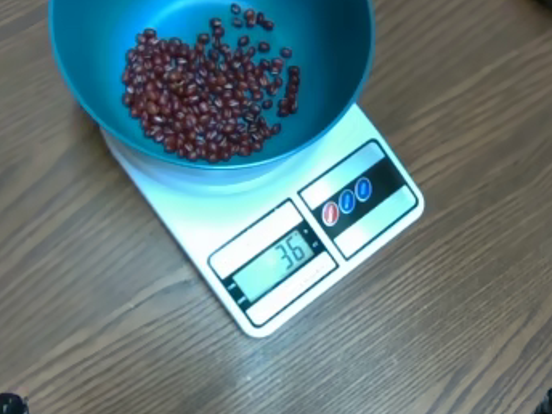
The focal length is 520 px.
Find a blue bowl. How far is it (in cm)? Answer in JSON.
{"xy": [93, 15], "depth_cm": 28.9}
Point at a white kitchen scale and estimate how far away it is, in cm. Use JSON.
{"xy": [366, 239], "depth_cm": 34.4}
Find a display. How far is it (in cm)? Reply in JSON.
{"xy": [286, 252], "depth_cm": 33.1}
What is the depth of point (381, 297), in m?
0.353
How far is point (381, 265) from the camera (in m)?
0.357
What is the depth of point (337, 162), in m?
0.345
